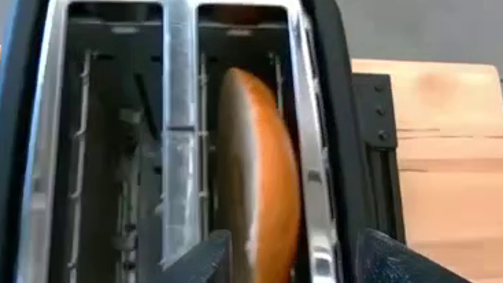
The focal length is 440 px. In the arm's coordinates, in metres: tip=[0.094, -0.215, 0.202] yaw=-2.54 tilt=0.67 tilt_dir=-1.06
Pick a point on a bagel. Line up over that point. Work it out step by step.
Bagel: at (263, 208)
Where the gripper would land: (286, 274)
Gap right in the image ~ -0.009 m
Gap up in the image ~ 0.023 m
Image right, in the arm's axes = (cos(yaw), sin(yaw)) = (cos(-2.54), sin(-2.54)) = (-0.824, -0.566)
Image up, in the arm's axes = (-sin(yaw), cos(yaw)) = (0.566, -0.824)
Move = gap right * image right + gap up * image up = -0.009 * (-0.824, -0.566) + 0.023 * (0.566, -0.824) = (0.020, -0.014) m
New position = tip + move = (0.094, -0.215) + (0.020, -0.014) = (0.114, -0.229) m
Distance to move = sqrt(0.020**2 + (-0.014)**2) = 0.024 m
Lined up to begin with (within 0.02 m)? 0.024 >= 0.02, so no
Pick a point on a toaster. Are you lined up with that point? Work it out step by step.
Toaster: at (169, 139)
Where the gripper would land: (286, 274)
Gap right in the image ~ -0.045 m
Gap up in the image ~ 0.050 m
Image right, in the arm's axes = (cos(yaw), sin(yaw)) = (cos(-2.54), sin(-2.54)) = (-0.824, -0.566)
Image up, in the arm's axes = (-sin(yaw), cos(yaw)) = (0.566, -0.824)
Move = gap right * image right + gap up * image up = -0.045 * (-0.824, -0.566) + 0.050 * (0.566, -0.824) = (0.065, -0.016) m
New position = tip + move = (0.094, -0.215) + (0.065, -0.016) = (0.159, -0.231) m
Distance to move = sqrt(0.065**2 + (-0.016)**2) = 0.067 m
Lined up (within 0.02 m)? 0.067 >= 0.02, so no
